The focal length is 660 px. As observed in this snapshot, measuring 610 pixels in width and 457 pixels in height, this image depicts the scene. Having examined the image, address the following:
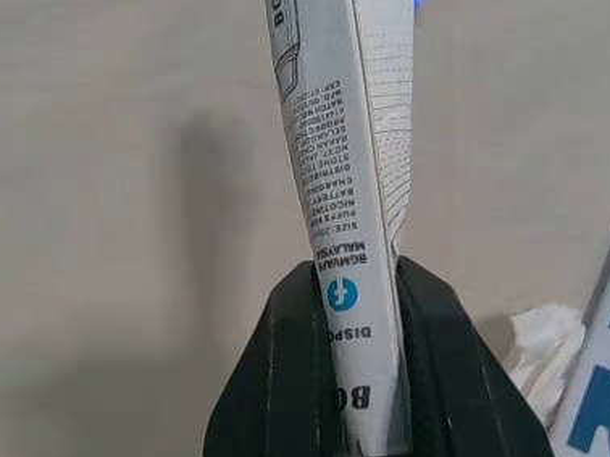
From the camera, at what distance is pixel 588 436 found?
25.6 cm

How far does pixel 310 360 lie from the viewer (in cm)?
7.7

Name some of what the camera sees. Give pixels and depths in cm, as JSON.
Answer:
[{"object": "small crumpled white tissue", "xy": [546, 344], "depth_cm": 26.5}, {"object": "flat white printed packet", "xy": [339, 62], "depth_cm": 9.2}]

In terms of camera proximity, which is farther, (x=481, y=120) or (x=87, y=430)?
(x=481, y=120)

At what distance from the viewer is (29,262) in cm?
28.4

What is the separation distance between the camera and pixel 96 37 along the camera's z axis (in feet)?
1.171

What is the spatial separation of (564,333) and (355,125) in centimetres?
21.3

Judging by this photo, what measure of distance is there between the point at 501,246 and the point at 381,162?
0.229 meters

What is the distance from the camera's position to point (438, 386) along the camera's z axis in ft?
0.244

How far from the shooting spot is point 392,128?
0.336 ft

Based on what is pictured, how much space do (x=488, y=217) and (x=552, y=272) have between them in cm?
3.9

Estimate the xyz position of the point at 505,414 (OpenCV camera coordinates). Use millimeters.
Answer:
(22, 20, 73)

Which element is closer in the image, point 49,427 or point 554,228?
point 49,427

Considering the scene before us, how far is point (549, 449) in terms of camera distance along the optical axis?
7.1 cm

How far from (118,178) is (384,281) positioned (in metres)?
0.247

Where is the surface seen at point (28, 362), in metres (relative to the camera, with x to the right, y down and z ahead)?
(-0.113, 0.055, 0.262)

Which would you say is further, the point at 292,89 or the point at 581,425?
the point at 581,425

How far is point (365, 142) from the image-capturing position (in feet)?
0.293
